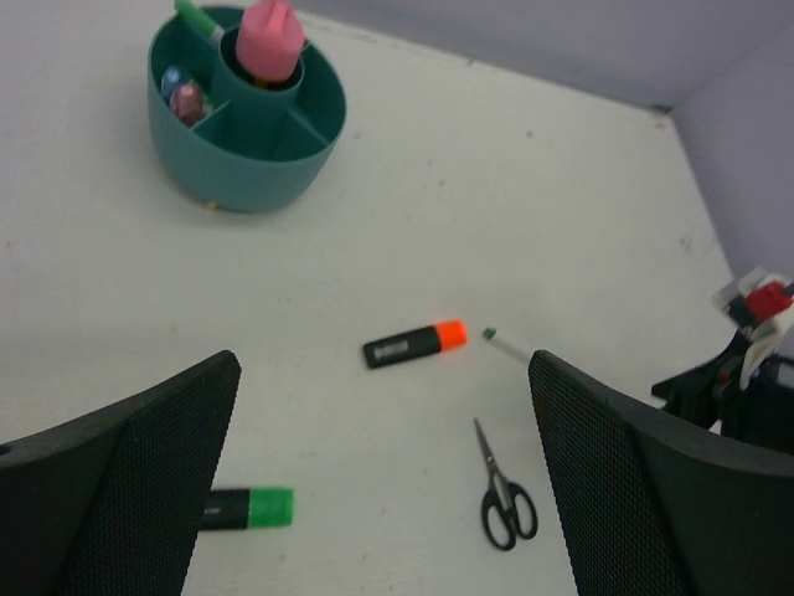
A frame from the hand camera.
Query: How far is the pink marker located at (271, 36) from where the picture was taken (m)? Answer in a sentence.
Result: The pink marker located at (271, 36) sits 0.316 m from the camera.
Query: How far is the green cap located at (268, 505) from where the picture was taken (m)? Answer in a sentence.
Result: The green cap located at (268, 505) sits 0.346 m from the camera.
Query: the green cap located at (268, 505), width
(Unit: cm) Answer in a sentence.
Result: The width across the green cap located at (268, 505) works out to 3.0 cm.
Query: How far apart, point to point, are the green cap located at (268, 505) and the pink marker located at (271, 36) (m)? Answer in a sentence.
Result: As the crow flies, the green cap located at (268, 505) to the pink marker located at (271, 36) is 0.323 m.
